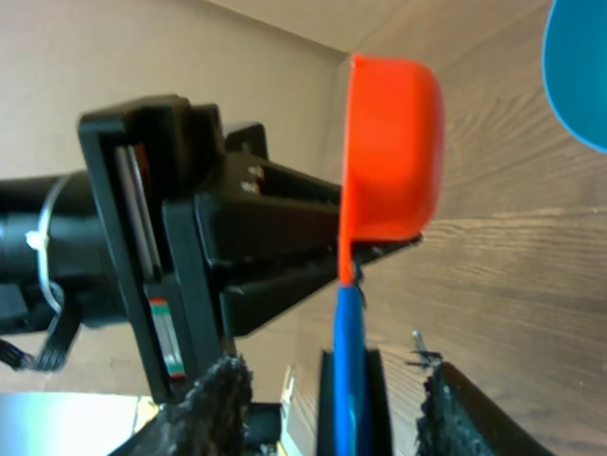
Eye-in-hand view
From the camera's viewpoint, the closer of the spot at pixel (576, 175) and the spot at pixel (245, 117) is the spot at pixel (576, 175).
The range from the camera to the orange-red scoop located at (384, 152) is 122 mm.
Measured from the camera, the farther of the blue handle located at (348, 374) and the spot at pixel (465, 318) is the spot at pixel (465, 318).
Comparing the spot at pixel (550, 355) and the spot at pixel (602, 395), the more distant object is the spot at pixel (550, 355).
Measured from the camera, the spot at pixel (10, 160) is 770 mm away.
